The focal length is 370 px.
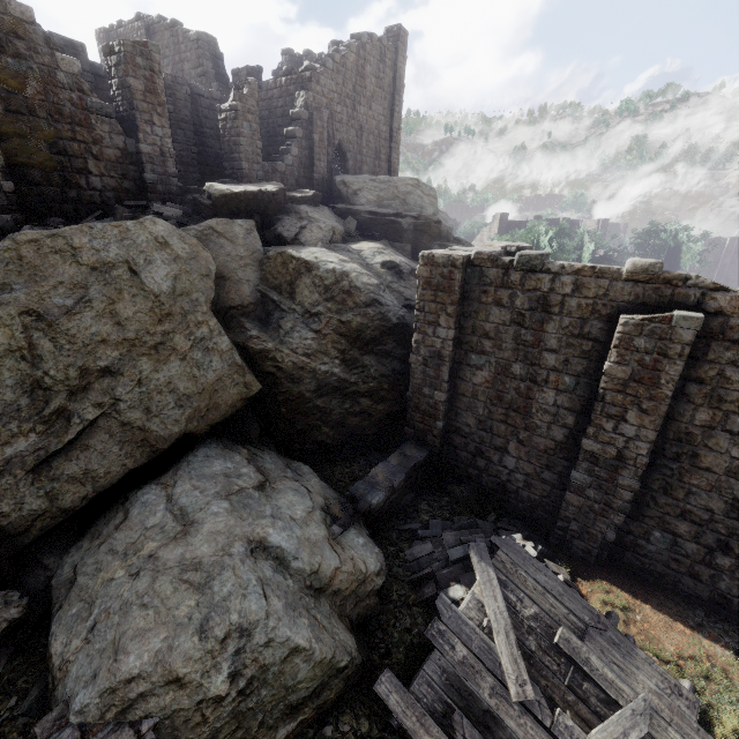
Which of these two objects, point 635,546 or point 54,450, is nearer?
point 54,450

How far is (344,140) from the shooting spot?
931 inches

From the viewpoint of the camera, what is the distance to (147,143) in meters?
13.7

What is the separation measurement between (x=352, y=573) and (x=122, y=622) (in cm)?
403

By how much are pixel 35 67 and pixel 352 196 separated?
13758mm

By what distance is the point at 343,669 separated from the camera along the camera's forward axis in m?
6.34

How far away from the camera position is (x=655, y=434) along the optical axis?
26.7ft

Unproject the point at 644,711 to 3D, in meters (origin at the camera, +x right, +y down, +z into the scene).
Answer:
(4.71, 5.86, 6.32)

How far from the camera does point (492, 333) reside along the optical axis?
10.1m

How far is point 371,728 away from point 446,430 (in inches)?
295

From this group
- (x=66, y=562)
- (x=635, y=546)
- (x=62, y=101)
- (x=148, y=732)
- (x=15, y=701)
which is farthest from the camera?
(x=62, y=101)

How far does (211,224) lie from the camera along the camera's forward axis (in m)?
12.2

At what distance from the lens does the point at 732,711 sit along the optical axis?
6.68 m

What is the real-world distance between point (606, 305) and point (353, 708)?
30.8 ft

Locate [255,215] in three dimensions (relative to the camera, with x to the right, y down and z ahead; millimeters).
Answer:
(-4603, -6238, 14953)

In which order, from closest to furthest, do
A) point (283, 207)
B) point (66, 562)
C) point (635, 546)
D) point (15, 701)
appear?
point (15, 701) < point (66, 562) < point (635, 546) < point (283, 207)

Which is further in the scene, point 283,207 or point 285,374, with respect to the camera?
point 283,207

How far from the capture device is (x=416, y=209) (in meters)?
22.8

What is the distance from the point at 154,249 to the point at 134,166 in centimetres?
618

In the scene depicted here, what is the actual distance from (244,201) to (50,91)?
20.0 feet

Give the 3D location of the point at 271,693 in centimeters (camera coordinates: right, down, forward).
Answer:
(-151, 502, 572)

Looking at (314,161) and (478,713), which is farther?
(314,161)

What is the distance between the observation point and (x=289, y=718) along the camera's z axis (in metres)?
5.86
